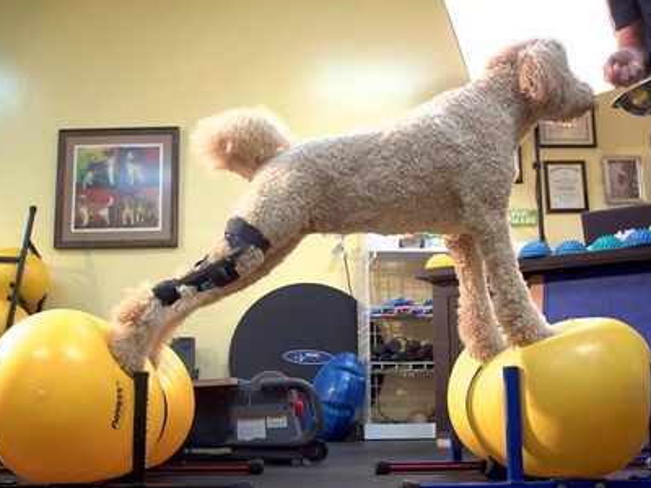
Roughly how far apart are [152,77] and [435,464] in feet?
10.1

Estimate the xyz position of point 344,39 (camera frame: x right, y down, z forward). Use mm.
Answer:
(111, -1206, 4153)

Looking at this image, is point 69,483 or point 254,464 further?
point 254,464

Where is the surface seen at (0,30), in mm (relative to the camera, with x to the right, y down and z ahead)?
(-1880, -1242, 4143)

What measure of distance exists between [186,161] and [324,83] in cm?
91

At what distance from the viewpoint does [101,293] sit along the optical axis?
3868 mm

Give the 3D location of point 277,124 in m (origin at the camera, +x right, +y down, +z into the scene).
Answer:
(-0.09, -0.22, 1.31)

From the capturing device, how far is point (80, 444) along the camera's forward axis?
120 cm

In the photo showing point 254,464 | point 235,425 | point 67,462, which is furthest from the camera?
point 235,425

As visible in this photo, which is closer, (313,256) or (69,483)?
(69,483)

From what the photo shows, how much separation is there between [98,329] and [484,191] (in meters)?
0.74

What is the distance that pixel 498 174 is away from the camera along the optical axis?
4.14ft

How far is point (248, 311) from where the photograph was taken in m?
3.74

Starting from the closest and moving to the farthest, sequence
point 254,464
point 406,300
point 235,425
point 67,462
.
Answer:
point 67,462 < point 254,464 < point 235,425 < point 406,300

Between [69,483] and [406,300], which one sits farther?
[406,300]

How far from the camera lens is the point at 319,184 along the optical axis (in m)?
1.23

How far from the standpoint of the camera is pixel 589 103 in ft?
4.36

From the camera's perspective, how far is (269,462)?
2.19 metres

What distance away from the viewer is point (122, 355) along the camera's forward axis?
126 cm

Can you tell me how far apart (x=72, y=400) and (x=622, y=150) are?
3.68 m

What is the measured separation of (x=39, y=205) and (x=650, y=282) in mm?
3159

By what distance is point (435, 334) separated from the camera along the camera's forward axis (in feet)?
8.99

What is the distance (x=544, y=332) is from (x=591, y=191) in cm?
303
